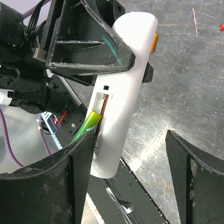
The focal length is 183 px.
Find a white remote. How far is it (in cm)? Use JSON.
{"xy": [124, 84], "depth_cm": 14.5}
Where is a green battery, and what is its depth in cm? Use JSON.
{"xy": [89, 124], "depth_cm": 14.7}
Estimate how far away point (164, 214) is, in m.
0.332
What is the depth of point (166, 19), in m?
0.412
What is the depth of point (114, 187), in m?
0.385
